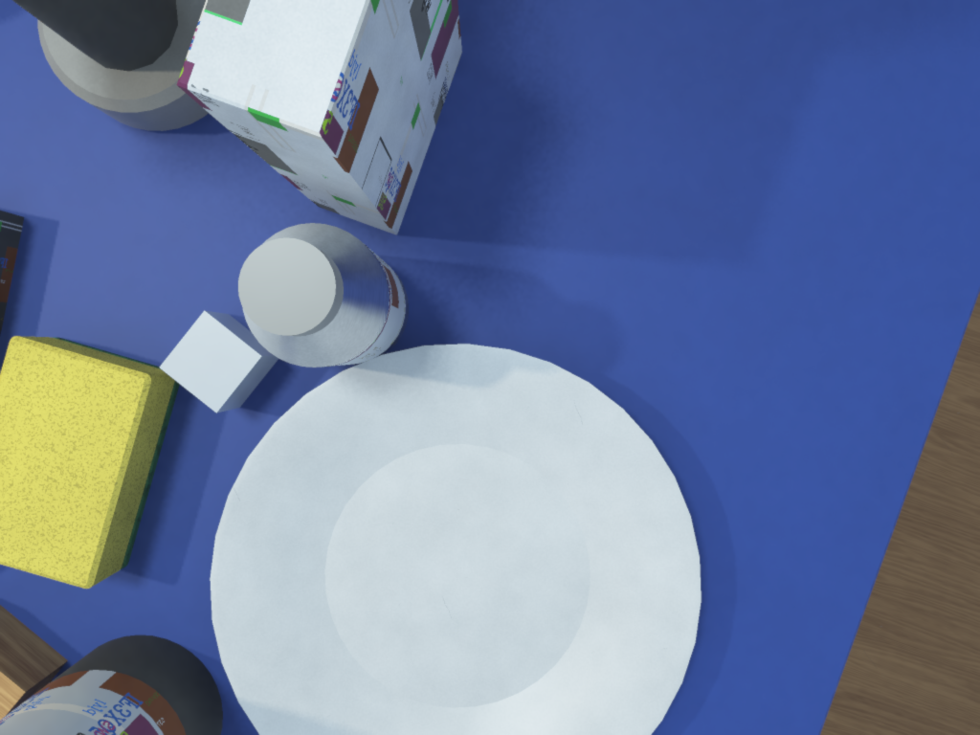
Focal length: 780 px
In camera coordinates, the box seen at (330, 92) has a depth of 19.3 centimetres.
The camera is separated from the plate seen at (456, 557) by 35.6 centimetres.
From the lens, pixel (945, 79) is about 35.6 centimetres away.
